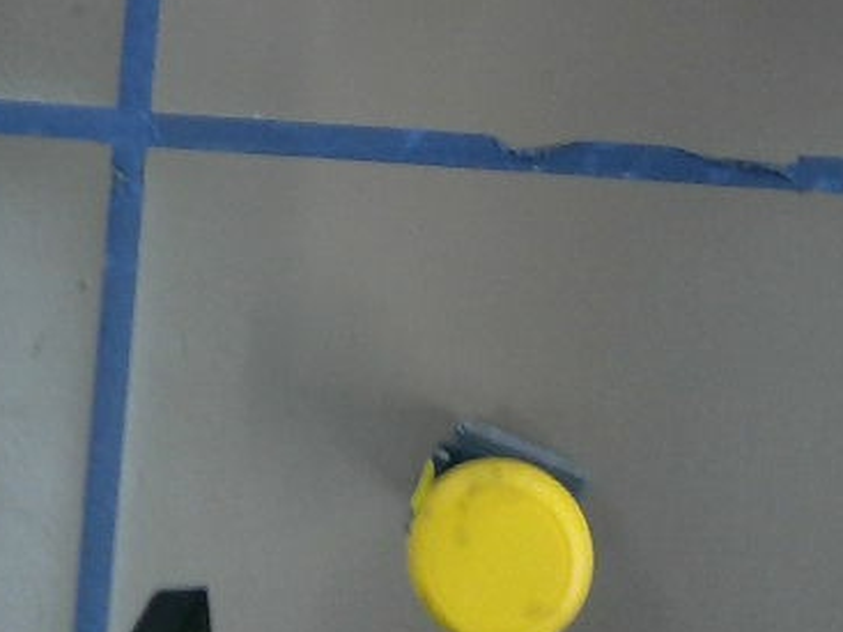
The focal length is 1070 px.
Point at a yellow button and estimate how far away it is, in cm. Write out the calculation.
Position in the image: (499, 532)
Edges: (410, 555), (591, 555)
Apparent size = 591 - 410 = 181 px
Real size ~ 3.8 cm
Depth = focal length * real size / apparent size = 1070 * 3.8 / 181 = 22.5 cm
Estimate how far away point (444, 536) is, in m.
0.22
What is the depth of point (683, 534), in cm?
29.0
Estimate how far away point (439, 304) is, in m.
0.30
